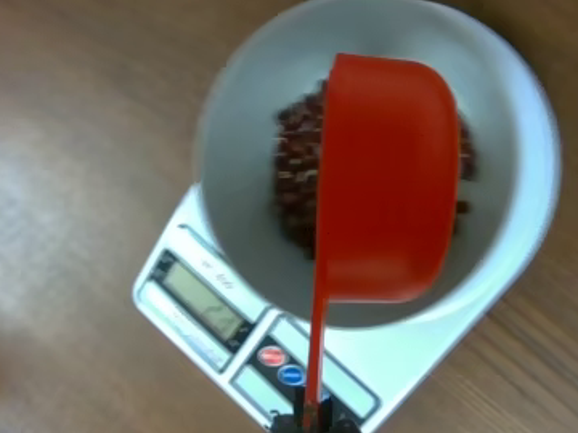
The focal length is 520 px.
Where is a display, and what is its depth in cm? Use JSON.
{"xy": [188, 287], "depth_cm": 28.7}
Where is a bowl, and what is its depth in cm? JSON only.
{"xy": [363, 21], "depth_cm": 19.1}
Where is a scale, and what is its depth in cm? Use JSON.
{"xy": [241, 339], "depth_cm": 28.0}
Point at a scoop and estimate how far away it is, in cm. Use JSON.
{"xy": [390, 127], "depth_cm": 10.0}
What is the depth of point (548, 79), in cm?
24.3
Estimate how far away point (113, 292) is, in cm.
32.5
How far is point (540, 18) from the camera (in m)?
0.24
